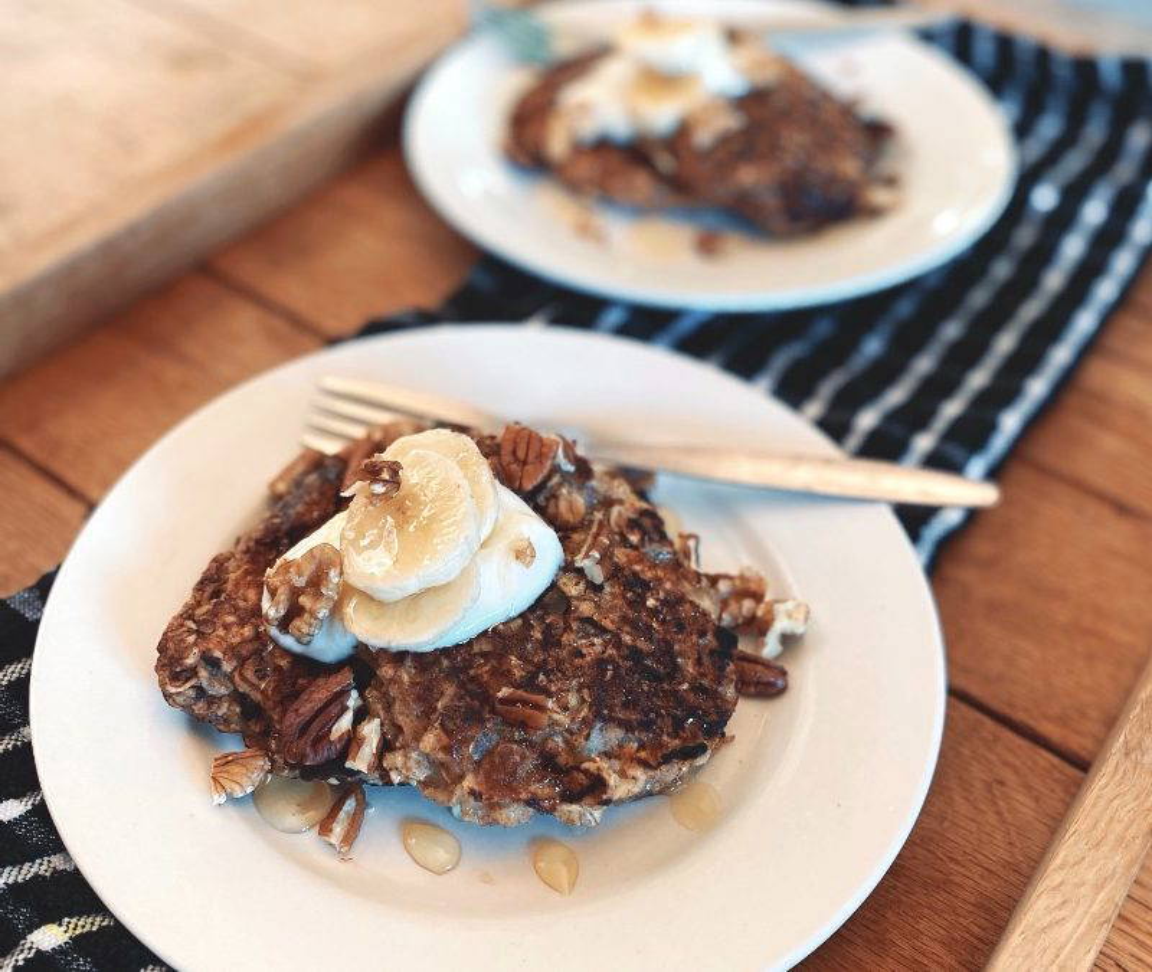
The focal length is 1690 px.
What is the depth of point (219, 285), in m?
0.620
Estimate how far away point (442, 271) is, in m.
0.637
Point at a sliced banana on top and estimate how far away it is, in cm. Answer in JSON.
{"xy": [412, 530], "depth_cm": 41.0}
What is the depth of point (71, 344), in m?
0.586
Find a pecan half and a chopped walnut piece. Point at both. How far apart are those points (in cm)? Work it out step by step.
Pecan half: pixel (320, 720), depth ≈ 41.4 cm
Chopped walnut piece: pixel (303, 592), depth ≈ 41.5 cm
Gap in the image plane ≈ 3.2 cm
Depth gap = 41.5 − 41.4 = 0.1 cm
Total distance = √(gap in the image plane² + depth gap²) = √(3.2² + 0.1²) = 3.2 cm
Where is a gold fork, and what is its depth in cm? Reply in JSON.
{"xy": [694, 462], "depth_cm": 50.0}
